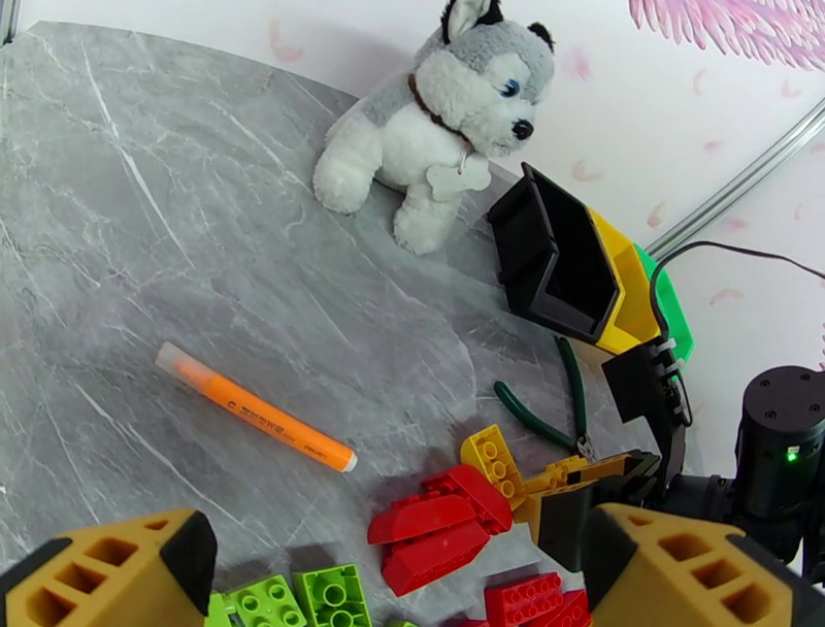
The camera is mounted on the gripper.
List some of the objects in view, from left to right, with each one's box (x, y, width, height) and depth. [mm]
1. orange highlighter: [156, 342, 202, 130], 226 mm
2. green toy block: [224, 575, 83, 52], 175 mm
3. green toy block: [293, 564, 79, 63], 196 mm
4. husky plush toy: [314, 0, 240, 255], 264 mm
5. red toy block: [367, 494, 108, 50], 228 mm
6. red toy block: [382, 520, 108, 77], 211 mm
7. red toy block: [422, 465, 91, 70], 261 mm
8. yellow toy block: [460, 425, 66, 85], 304 mm
9. red toy block: [485, 573, 78, 54], 255 mm
10. black plastic bin: [487, 163, 132, 180], 517 mm
11. yellow plastic bin: [588, 208, 72, 147], 528 mm
12. green toy block: [634, 244, 60, 119], 595 mm

